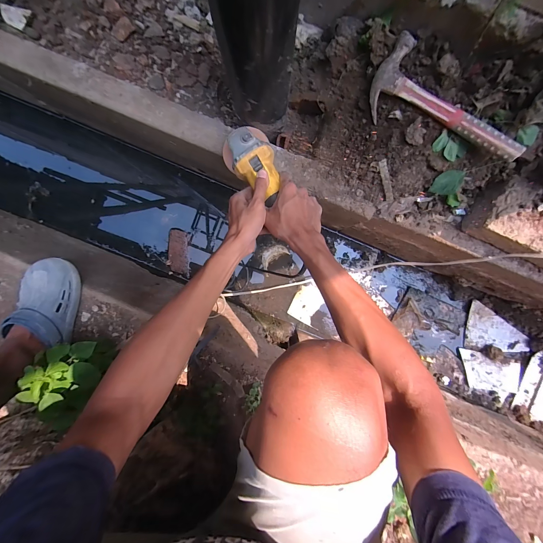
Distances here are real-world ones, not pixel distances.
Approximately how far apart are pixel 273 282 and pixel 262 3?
717mm

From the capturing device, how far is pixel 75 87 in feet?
1.814

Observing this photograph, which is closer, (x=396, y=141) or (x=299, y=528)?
(x=299, y=528)

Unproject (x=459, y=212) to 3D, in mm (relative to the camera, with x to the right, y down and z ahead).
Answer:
(402, -125, 540)

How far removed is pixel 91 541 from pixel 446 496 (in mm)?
284

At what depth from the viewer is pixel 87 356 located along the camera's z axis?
0.494 meters

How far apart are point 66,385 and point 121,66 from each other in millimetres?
661

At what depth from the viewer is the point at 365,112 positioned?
1.648 feet

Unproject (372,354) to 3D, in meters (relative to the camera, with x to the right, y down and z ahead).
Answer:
(0.128, 0.106, 0.319)

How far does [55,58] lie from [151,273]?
56.4 centimetres

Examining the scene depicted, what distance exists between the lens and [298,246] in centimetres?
38.7

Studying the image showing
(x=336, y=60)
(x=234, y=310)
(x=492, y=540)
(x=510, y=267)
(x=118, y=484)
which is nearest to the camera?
(x=492, y=540)

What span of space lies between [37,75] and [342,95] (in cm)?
67.2

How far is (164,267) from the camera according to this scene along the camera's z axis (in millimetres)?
909

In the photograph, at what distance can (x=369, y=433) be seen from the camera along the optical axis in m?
0.187

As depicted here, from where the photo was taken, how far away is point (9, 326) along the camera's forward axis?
52.4cm

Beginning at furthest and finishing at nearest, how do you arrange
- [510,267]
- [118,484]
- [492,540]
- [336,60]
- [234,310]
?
[234,310] > [510,267] > [336,60] > [118,484] > [492,540]

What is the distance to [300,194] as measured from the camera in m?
0.426

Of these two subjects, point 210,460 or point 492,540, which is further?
point 210,460

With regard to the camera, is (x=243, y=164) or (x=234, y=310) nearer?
(x=243, y=164)

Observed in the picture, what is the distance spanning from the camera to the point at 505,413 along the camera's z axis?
0.916 meters

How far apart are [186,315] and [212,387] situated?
317 mm

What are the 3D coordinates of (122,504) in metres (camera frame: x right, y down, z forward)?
(-0.249, 0.390, 0.422)
